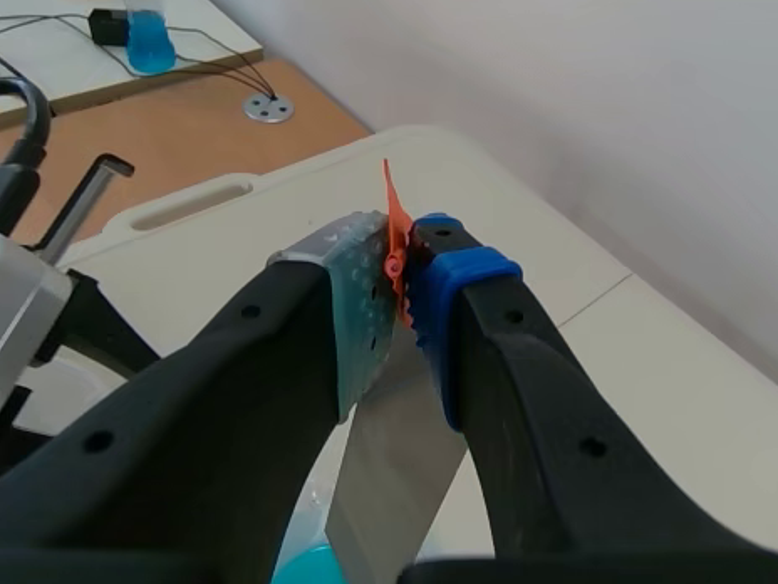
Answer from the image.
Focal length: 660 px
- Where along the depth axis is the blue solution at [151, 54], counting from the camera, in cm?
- 98.4 centimeters
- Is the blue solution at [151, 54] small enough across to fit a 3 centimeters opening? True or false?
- false
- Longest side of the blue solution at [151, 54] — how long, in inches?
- 3.6 inches
